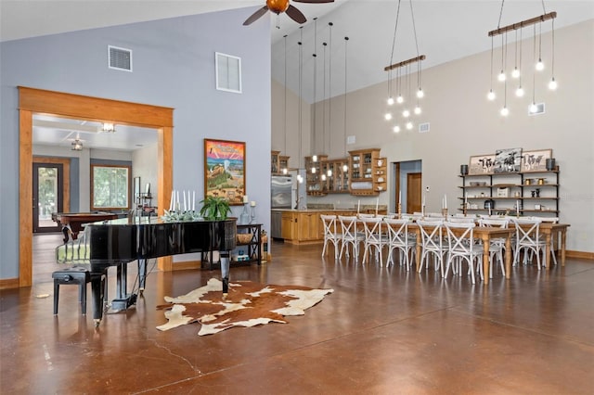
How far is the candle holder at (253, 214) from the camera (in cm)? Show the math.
Opposite edges: (253, 201), (253, 223)
Real span ≈ 41.9 cm
Span in pixels = 223 - 201 = 22 px
Focal length ≈ 400 px
Depth = focal length × real span / span in pixels = 400 × 41.9 / 22 = 761.8 cm
